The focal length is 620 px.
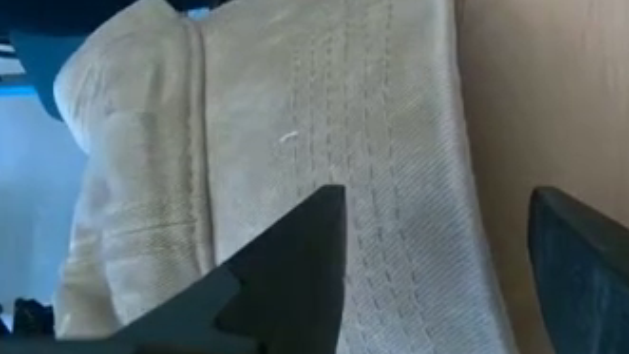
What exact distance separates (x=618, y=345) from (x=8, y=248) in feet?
9.676

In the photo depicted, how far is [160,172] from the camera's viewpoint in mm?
165

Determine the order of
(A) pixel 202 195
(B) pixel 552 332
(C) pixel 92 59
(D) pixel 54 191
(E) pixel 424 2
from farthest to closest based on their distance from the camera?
(D) pixel 54 191
(C) pixel 92 59
(A) pixel 202 195
(E) pixel 424 2
(B) pixel 552 332

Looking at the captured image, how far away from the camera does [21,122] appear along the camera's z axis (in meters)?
2.612

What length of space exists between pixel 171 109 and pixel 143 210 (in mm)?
27

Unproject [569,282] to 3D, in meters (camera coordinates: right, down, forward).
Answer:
(0.036, 0.015, 0.086)

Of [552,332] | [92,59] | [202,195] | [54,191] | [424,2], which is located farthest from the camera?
[54,191]

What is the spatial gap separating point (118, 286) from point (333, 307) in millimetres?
91

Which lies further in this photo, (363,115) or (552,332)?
(363,115)

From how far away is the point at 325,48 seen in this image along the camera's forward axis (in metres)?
0.139

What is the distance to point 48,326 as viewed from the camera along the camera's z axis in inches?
16.19

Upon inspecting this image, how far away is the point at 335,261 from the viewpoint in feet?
0.313

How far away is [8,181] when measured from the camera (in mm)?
2730

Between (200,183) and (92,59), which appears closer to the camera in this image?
(200,183)

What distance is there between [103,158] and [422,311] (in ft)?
0.330

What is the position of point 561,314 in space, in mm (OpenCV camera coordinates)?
(37, 20, 90)

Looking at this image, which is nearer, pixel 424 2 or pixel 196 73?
pixel 424 2

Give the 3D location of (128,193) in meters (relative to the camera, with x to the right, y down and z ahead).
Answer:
(-0.048, 0.004, 0.169)

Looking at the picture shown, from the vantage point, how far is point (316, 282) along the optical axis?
82 mm

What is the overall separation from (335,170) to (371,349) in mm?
38

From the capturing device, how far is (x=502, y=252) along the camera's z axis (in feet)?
0.481

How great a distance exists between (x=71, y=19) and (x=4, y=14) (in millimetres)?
72

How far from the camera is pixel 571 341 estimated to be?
3.41 inches
